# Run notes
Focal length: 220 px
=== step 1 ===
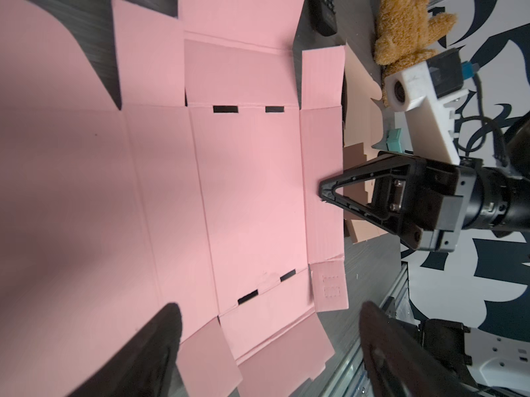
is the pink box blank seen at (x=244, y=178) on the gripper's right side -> No
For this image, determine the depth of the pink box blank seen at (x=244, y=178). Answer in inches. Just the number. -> 7.1
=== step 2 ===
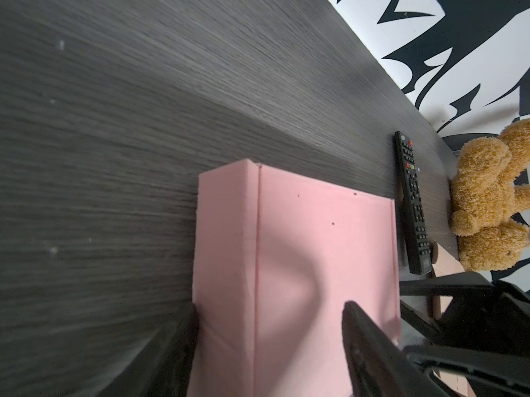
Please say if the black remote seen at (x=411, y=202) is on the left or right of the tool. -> right
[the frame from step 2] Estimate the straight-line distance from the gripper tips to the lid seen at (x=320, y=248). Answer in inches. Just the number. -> 1.5
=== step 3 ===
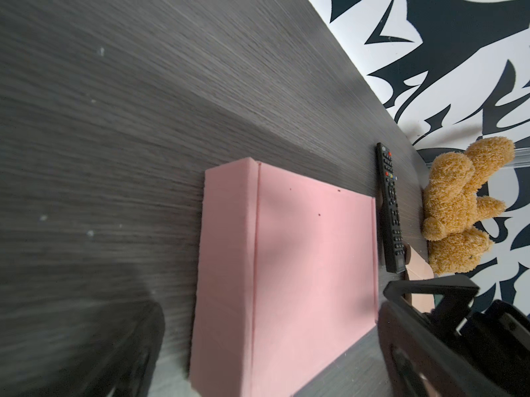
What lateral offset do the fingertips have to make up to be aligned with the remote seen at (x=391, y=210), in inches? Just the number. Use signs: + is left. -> -7.0
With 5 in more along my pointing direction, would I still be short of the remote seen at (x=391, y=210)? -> Yes
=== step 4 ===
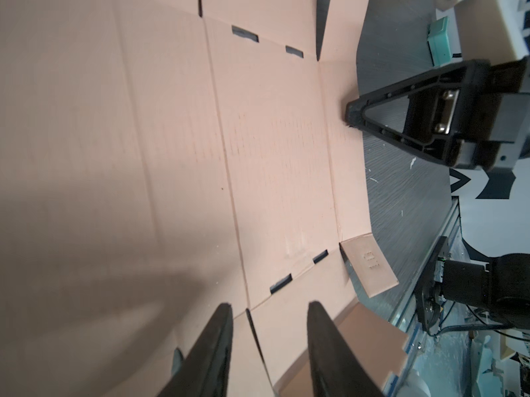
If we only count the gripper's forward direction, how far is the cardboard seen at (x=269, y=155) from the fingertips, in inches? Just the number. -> 2.9
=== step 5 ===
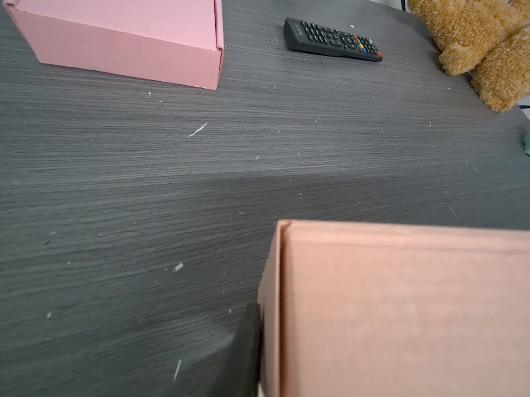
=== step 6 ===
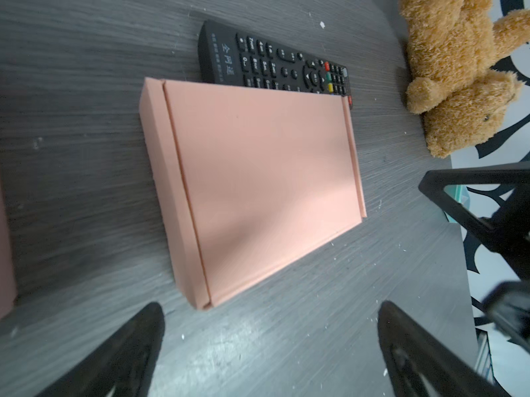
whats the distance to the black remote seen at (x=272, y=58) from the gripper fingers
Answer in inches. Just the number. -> 6.5
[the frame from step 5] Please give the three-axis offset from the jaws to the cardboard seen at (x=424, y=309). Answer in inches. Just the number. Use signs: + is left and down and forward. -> [-1.5, -1.5, -1.0]
